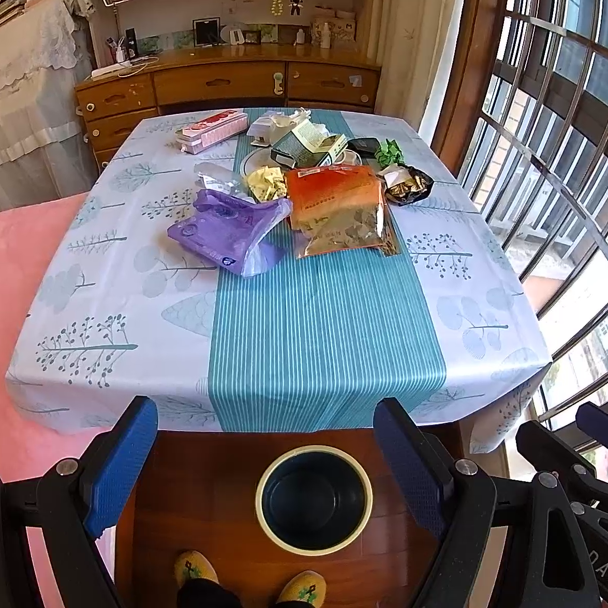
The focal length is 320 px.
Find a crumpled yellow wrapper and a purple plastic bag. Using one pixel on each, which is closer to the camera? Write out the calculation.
Crumpled yellow wrapper: pixel (266, 182), depth ≈ 37.6 cm
Purple plastic bag: pixel (222, 231), depth ≈ 33.4 cm
Compare the depths: 33.4 < 37.6
Closer to the camera: purple plastic bag
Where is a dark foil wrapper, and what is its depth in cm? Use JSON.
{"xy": [409, 184], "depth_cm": 38.5}
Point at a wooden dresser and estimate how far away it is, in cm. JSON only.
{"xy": [225, 86], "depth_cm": 93.3}
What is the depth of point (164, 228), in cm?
39.2
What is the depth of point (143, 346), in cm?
29.7
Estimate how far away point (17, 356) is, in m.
0.29
